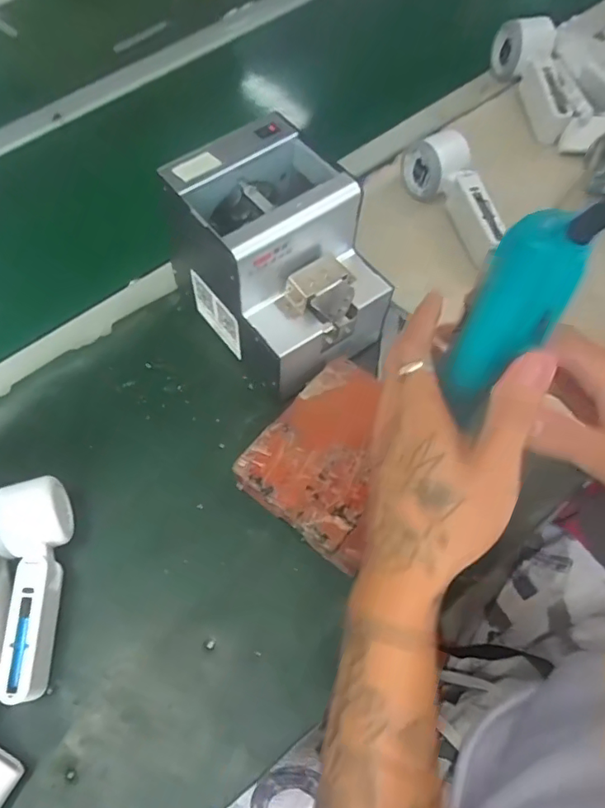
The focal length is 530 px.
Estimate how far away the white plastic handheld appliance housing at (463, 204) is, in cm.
56.9
